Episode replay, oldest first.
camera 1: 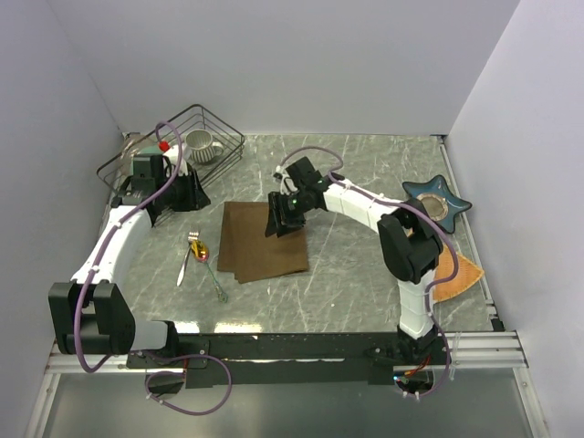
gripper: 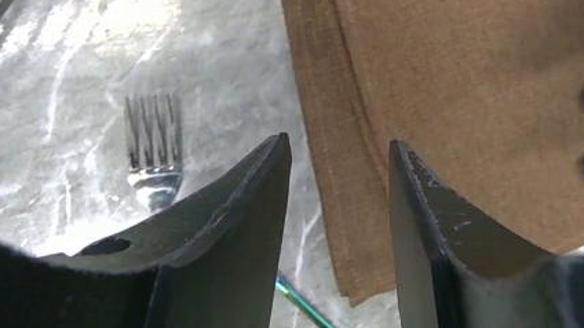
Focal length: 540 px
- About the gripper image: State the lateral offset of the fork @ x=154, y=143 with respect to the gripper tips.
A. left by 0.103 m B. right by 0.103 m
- A
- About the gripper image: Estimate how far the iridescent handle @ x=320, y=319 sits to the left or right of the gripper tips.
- left by 0.017 m
